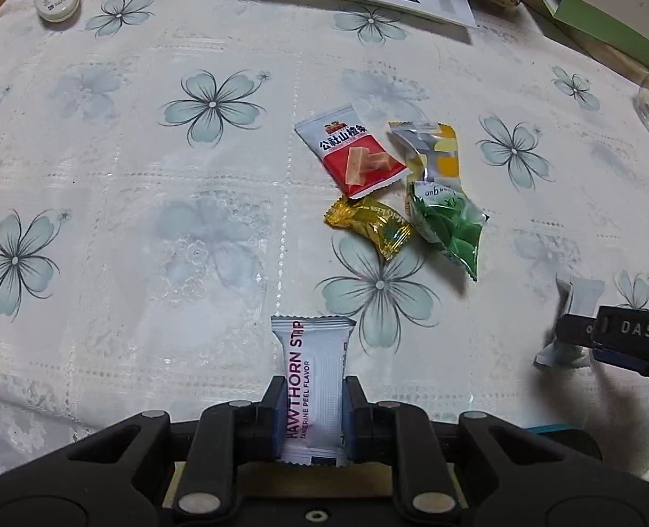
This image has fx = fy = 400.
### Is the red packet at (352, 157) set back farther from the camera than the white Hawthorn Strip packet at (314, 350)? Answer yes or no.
yes

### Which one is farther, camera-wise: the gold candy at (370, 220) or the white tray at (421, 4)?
the white tray

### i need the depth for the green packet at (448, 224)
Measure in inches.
roughly 9.3 in

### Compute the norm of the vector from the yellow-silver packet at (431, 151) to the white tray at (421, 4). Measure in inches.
roughly 7.9 in

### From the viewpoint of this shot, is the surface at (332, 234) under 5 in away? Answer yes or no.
no

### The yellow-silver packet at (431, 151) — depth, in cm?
roughly 26.7 cm

